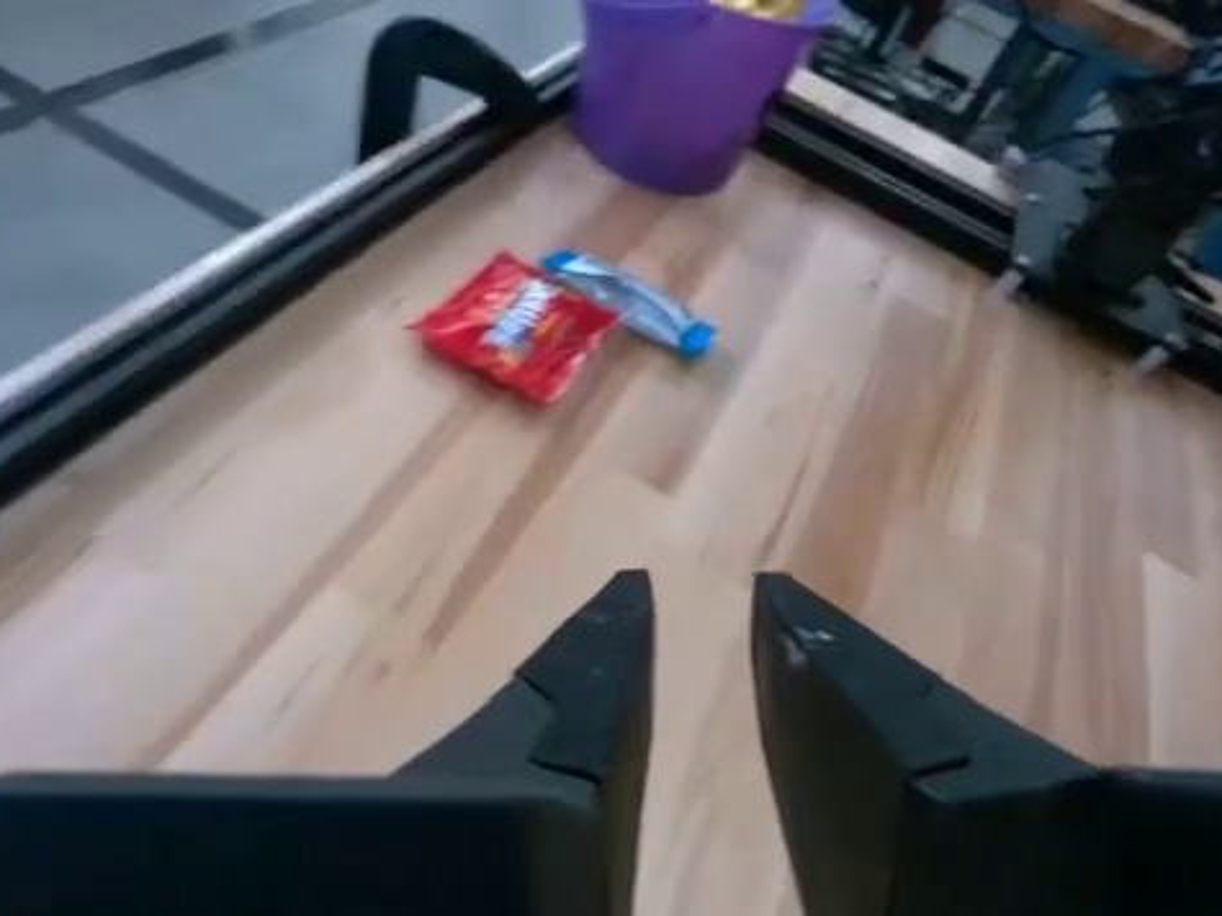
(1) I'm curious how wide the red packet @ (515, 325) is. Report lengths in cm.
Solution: 6.6
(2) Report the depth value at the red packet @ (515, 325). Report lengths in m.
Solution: 0.378
